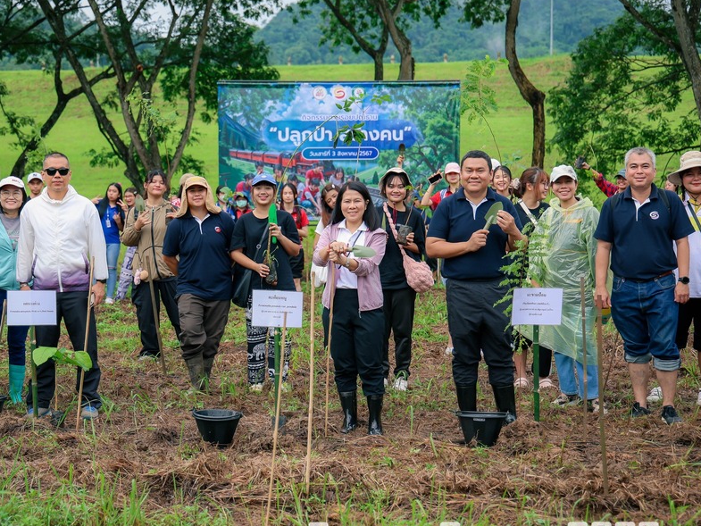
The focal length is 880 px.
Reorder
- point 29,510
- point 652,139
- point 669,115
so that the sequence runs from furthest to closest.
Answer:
point 669,115 → point 652,139 → point 29,510

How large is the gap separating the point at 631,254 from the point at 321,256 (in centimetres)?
212

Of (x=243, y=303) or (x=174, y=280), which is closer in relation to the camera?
(x=243, y=303)

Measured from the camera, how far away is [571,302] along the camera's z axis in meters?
6.56

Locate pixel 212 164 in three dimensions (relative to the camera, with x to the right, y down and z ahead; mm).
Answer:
(-5553, -3941, 34916)

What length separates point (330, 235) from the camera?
597cm

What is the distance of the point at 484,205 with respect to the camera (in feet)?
19.4

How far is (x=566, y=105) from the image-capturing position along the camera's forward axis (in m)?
20.7

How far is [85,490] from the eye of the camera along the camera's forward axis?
15.6ft

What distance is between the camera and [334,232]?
5.99 m

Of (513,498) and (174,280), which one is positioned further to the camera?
(174,280)

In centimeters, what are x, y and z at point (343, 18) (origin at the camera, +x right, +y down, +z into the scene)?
(-17, -576, 2058)

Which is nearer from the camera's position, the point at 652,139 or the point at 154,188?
the point at 154,188

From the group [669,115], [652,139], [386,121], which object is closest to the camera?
[386,121]

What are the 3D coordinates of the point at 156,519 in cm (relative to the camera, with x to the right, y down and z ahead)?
(-98, 130, 443)

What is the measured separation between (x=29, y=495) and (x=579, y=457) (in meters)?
3.18

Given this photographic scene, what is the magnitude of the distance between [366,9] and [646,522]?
1875cm

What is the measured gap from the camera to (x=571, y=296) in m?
6.57

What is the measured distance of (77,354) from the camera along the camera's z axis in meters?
5.75

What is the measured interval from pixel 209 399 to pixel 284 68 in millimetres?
49175

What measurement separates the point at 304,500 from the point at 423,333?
5775 millimetres

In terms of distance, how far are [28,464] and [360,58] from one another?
239 ft

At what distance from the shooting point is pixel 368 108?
1479 centimetres
